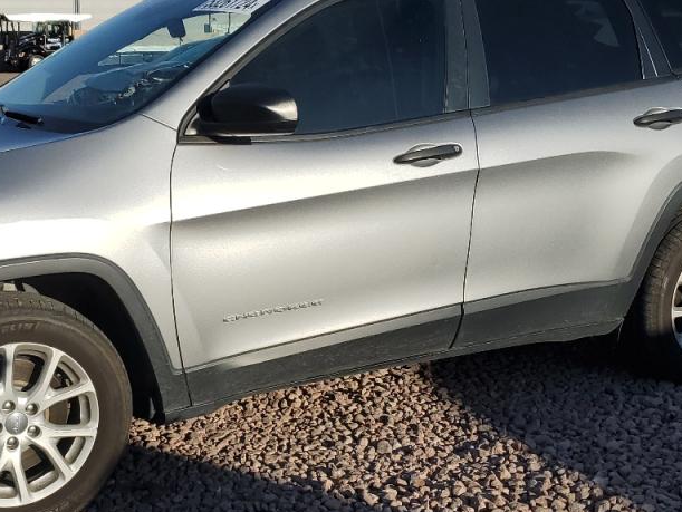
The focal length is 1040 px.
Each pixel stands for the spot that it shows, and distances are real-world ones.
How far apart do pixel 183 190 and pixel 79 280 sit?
0.47 meters

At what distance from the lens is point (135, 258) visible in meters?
3.39

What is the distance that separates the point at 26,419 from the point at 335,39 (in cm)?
182

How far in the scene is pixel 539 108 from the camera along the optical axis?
4.33m

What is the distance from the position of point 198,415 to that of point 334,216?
88 centimetres

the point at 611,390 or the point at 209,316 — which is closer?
the point at 209,316

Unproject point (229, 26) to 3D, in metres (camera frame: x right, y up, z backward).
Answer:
(-0.42, 0.86, -3.90)

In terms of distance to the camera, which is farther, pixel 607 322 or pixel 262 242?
pixel 607 322

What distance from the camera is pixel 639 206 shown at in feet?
14.9

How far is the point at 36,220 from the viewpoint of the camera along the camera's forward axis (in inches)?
127

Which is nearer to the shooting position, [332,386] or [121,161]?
[121,161]

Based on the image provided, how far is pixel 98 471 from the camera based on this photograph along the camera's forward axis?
11.4ft

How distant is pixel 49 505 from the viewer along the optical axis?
11.2 feet

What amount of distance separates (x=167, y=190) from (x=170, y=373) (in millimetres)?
637

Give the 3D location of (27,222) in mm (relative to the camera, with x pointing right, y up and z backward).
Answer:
(-997, 109, -3210)

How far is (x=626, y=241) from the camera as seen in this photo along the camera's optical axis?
4.55m

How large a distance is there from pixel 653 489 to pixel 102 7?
207 feet

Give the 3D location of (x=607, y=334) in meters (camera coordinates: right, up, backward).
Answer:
(1.20, -0.36, -4.90)

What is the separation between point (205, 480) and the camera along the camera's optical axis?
3.90m

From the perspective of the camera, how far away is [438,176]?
4.00m

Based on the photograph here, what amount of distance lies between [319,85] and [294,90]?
0.11 metres
